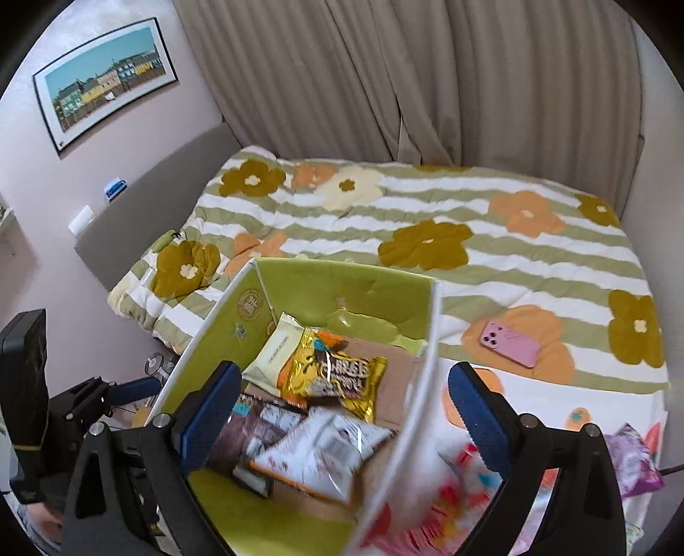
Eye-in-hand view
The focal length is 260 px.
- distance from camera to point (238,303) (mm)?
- about 298mm
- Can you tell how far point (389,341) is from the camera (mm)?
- about 298mm
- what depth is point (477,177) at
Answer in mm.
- about 757mm
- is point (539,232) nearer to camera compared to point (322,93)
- yes
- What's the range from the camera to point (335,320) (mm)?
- about 323mm
